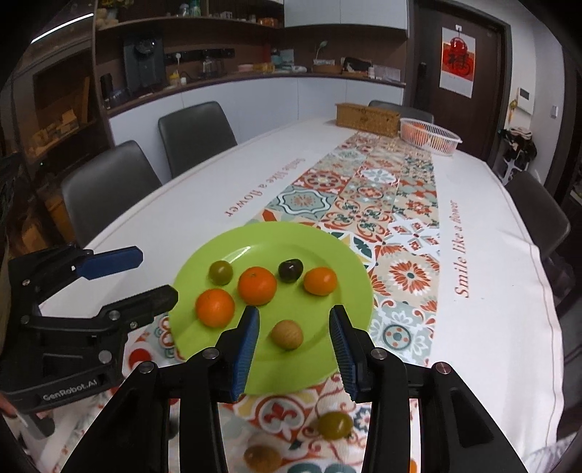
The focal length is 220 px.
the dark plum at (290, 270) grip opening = 3 cm
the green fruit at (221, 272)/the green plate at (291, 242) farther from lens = the green plate
